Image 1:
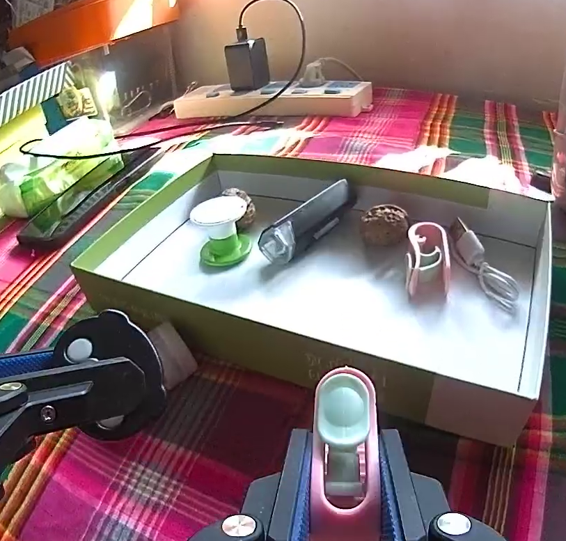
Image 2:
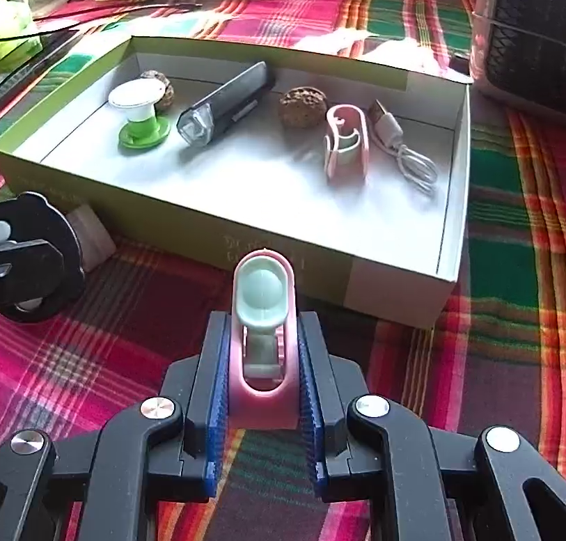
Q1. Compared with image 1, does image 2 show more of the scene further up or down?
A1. Down.

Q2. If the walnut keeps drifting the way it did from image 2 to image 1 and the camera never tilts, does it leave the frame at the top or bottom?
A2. Bottom.

